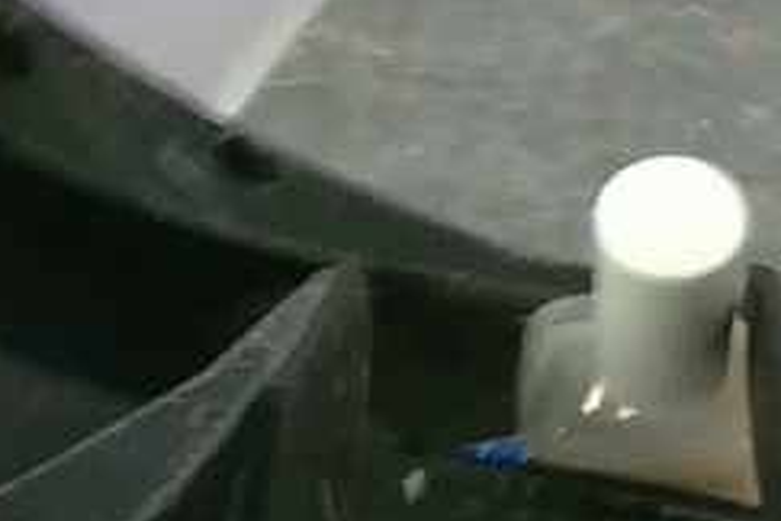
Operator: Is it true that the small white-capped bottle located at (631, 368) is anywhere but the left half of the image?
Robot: yes
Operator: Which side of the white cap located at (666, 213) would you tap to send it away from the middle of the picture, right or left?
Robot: left
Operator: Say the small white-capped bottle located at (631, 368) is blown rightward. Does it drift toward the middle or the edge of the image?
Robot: the edge
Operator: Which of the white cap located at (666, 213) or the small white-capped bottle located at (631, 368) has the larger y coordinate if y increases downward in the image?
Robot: the small white-capped bottle
